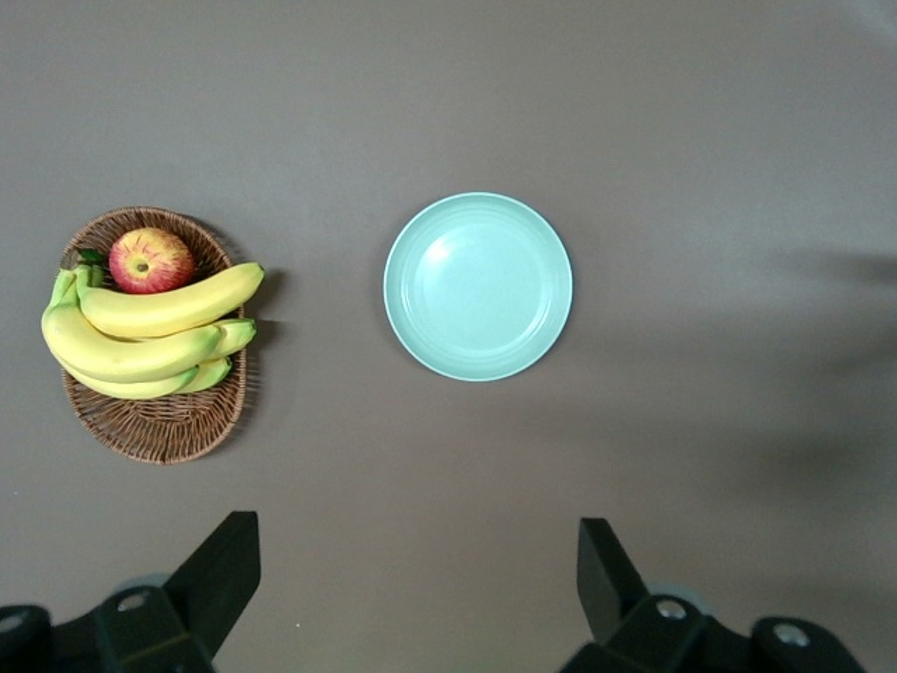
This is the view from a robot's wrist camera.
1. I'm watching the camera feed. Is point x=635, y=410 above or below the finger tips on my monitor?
In the photo, point x=635, y=410 is above the finger tips.
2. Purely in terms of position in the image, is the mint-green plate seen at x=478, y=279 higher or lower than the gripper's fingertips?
The mint-green plate seen at x=478, y=279 is higher in the image.
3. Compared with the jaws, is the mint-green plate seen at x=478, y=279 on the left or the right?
For the mint-green plate seen at x=478, y=279, it's right.
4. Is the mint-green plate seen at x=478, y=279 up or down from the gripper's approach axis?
The gripper should go up.
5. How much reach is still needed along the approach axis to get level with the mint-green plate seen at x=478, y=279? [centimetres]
Close to 43.6 cm.
